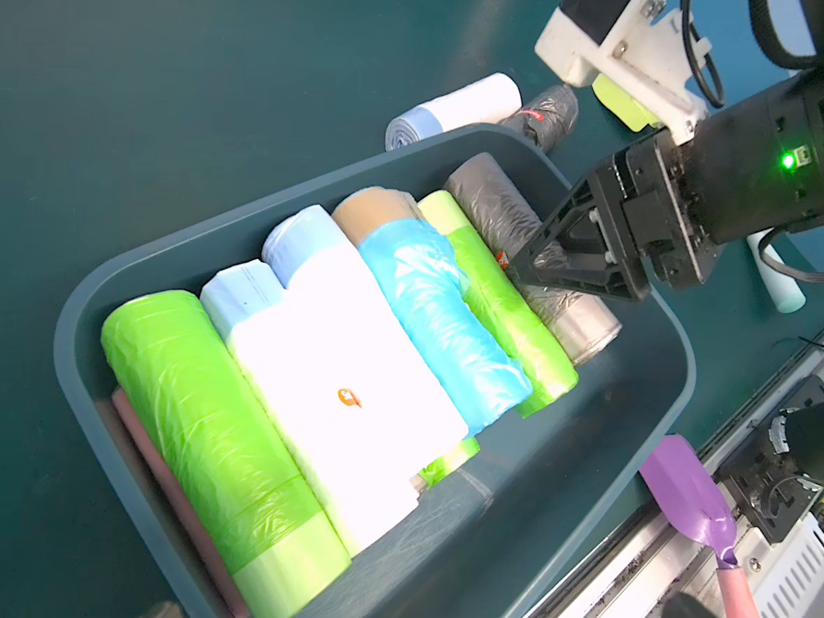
What is the projected distance from the fingertips to the green roll at pixel (203,417) along the approach direction?
(A) 102 millimeters (B) 68 millimeters
Answer:
A
can u tell if the green roll at pixel (203,417) is left or right of gripper
(A) right (B) left
Answer:
B
